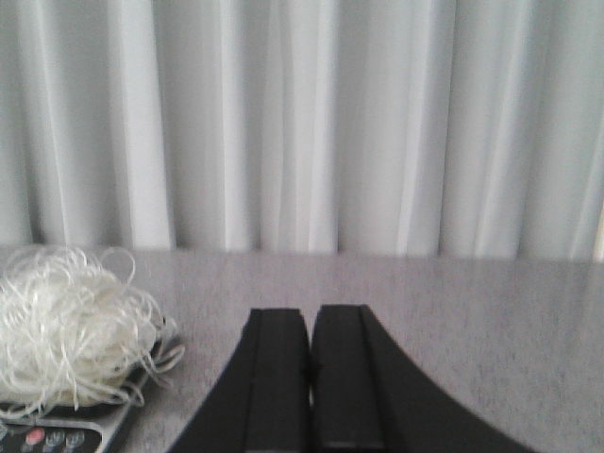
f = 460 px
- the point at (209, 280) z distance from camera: 0.635 m
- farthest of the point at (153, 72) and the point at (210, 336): the point at (153, 72)
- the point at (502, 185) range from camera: 0.713 m
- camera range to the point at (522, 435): 0.373 m
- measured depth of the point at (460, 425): 0.066 m
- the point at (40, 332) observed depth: 0.355 m
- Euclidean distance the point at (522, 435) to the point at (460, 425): 0.374 m
